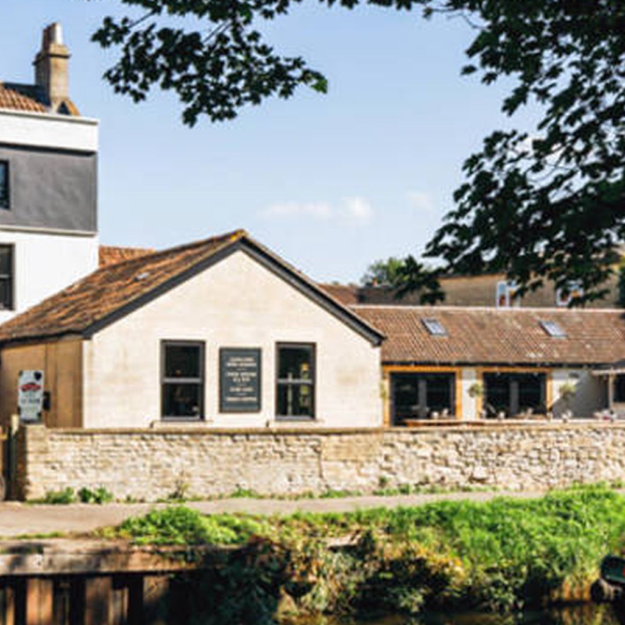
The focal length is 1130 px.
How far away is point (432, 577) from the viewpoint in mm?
17572

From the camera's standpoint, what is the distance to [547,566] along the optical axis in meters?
18.7

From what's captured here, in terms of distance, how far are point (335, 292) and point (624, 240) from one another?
139 ft

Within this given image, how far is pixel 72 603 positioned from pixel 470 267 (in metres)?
8.04

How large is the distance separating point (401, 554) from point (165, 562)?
405cm

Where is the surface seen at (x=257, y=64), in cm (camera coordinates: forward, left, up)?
(1029, 50, 221)

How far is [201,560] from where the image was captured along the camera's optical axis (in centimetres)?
1588

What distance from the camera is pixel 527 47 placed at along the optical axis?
959 cm

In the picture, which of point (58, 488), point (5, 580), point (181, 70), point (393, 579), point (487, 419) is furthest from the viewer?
point (487, 419)

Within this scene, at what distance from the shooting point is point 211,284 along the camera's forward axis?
25586 mm

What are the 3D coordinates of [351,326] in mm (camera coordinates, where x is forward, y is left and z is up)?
(27152, -928, -353)

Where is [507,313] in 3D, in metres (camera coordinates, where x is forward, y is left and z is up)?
(43.71, -7.41, -0.07)

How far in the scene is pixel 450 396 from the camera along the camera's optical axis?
132ft

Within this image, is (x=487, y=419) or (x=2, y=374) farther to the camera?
(x=487, y=419)

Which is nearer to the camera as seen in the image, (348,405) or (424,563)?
(424,563)

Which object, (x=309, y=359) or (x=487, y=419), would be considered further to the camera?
(x=487, y=419)

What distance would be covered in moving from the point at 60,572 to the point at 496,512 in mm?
8661

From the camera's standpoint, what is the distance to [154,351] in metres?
24.8

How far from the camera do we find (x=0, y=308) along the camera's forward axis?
101ft

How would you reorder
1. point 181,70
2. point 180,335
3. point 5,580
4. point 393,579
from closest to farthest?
point 181,70 → point 5,580 → point 393,579 → point 180,335

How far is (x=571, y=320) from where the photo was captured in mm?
44603

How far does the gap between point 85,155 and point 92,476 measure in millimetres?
13999

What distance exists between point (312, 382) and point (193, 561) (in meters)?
11.2
